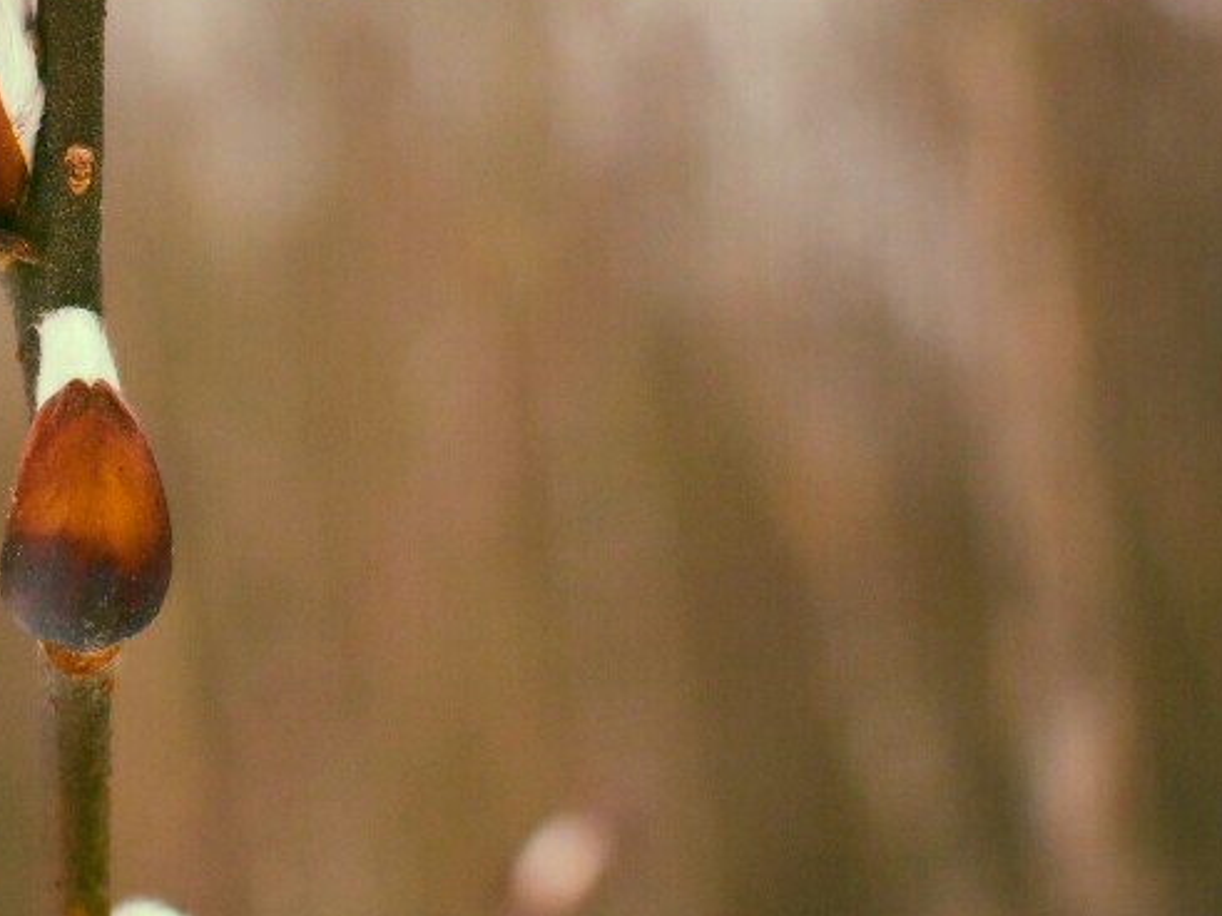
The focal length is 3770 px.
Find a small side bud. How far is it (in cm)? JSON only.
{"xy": [83, 501], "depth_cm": 11.8}
